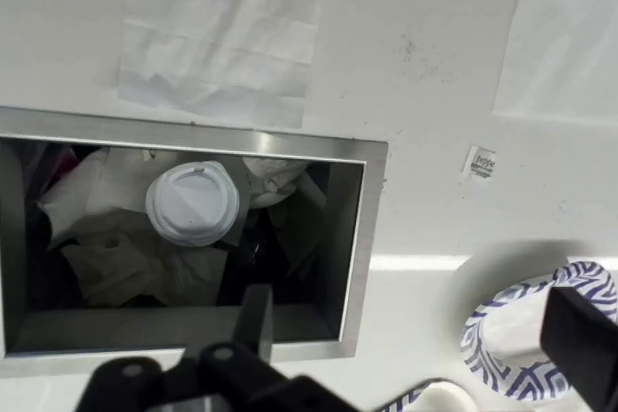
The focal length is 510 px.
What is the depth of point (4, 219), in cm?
34.7
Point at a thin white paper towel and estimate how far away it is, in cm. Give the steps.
Pixel: (216, 59)
Edges: (123, 49), (310, 64)
Size in the image = √((310 − 123)² + (64 − 49)²) = 188 px
Physical size ≈ 12.5 cm
Depth = focal length × physical size / size in the image = 510 × 12.5 / 188 = 33.9 cm
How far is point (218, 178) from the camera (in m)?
0.54
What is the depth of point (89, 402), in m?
0.10
